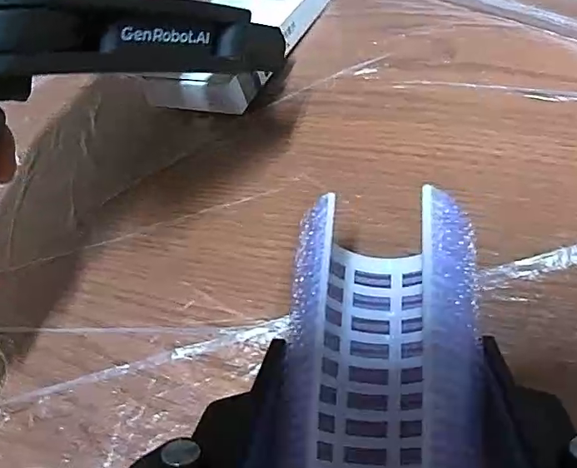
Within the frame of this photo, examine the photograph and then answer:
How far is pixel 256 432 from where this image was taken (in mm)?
85

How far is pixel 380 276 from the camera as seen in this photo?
11.8cm

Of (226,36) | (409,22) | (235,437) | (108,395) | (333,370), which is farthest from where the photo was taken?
(409,22)

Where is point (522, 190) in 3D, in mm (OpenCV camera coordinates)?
(75, -14, 154)

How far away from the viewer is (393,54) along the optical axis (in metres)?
0.213

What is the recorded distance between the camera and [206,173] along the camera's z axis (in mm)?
202

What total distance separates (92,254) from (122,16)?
0.109 meters

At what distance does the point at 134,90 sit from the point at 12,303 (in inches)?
4.94

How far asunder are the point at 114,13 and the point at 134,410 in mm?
115

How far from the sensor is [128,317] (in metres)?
0.174

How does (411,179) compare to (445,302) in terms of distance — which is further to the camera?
(411,179)

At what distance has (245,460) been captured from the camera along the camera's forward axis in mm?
77

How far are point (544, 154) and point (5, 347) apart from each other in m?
0.219

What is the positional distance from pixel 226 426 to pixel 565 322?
0.095 m

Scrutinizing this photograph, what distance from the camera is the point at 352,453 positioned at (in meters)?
0.092

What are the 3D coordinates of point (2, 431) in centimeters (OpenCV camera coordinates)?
(-11.2, 7.2, 16.3)

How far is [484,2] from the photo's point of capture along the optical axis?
0.218m

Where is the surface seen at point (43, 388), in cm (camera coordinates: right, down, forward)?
(-9.2, 5.5, 16.8)

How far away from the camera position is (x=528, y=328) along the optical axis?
0.417 feet

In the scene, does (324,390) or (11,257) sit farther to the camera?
(11,257)

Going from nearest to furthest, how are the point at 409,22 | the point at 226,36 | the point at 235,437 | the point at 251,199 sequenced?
the point at 235,437, the point at 226,36, the point at 251,199, the point at 409,22

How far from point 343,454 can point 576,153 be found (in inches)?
5.09
